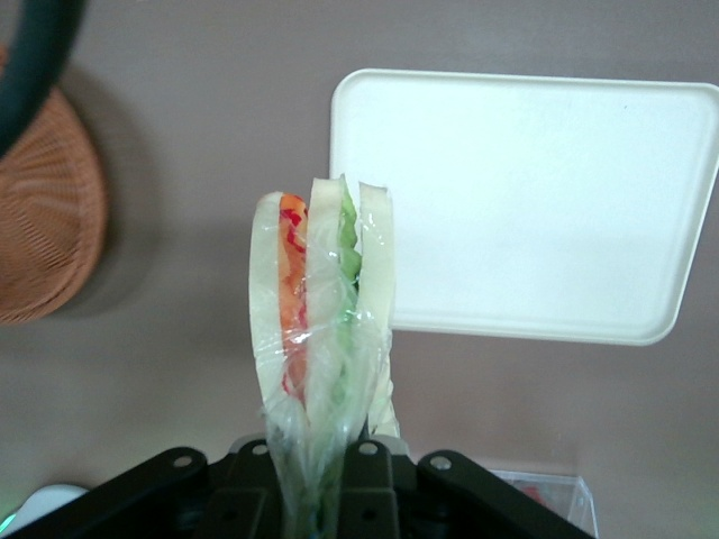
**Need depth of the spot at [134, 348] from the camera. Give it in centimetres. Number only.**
53

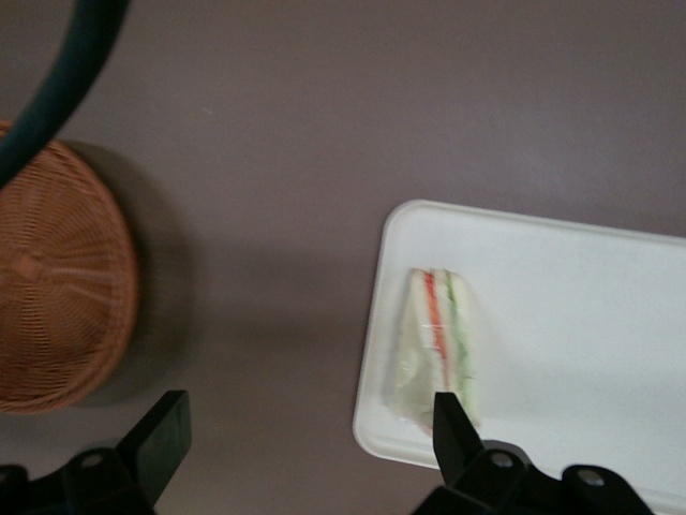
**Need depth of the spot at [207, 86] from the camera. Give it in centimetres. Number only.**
40

